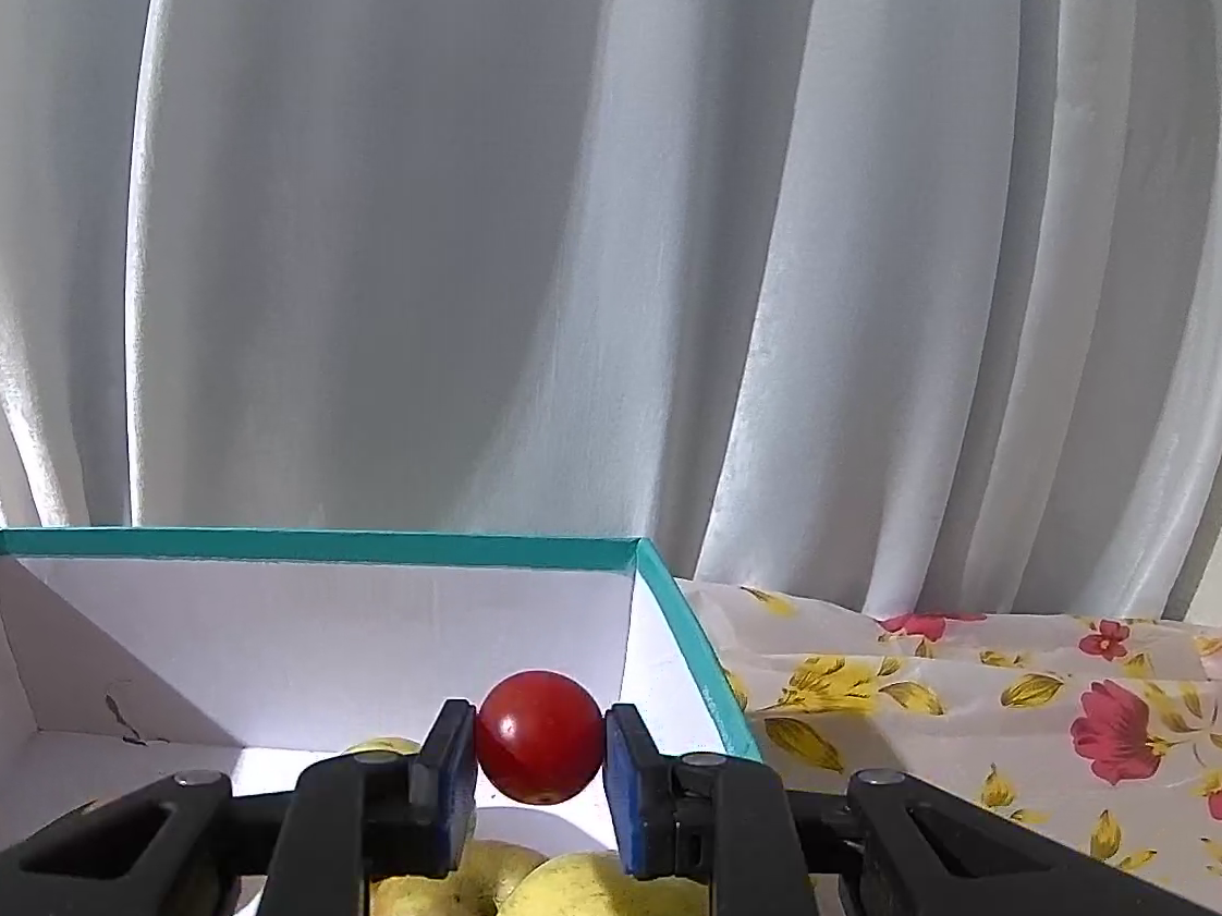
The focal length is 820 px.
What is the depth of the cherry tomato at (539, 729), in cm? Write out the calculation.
Physical size ≈ 2.3 cm
Opposite edges: (539, 670), (539, 805)
Apparent size = 805 - 670 = 135 px
Distance from the camera = focal length × physical size / apparent size = 820 × 2.3 / 135 = 14.0 cm
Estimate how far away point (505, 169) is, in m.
0.388
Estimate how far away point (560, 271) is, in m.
0.415
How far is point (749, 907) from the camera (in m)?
0.064
